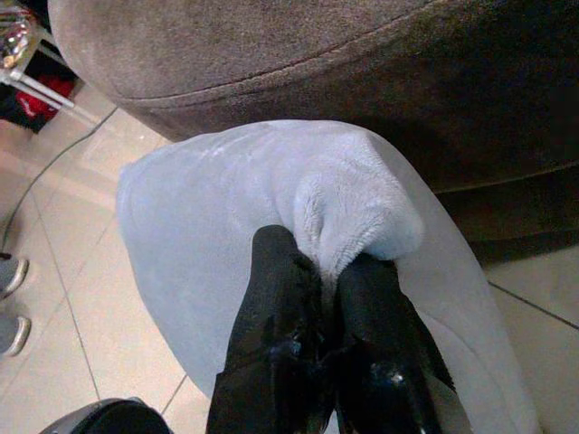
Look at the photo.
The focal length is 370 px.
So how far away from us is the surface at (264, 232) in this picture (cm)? 9.0 cm.
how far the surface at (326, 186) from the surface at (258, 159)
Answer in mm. 55 mm.
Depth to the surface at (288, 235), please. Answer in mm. 85 mm.
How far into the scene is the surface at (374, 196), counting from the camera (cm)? 7.2 cm.
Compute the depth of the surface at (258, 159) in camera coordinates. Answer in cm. 12.8 cm.
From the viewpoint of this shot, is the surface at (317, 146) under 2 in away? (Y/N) N.
